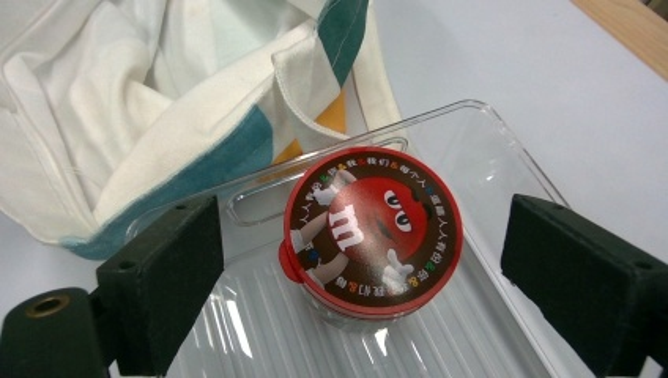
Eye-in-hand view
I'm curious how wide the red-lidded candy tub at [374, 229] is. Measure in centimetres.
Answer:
6.3cm
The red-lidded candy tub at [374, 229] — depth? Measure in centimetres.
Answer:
11.9cm
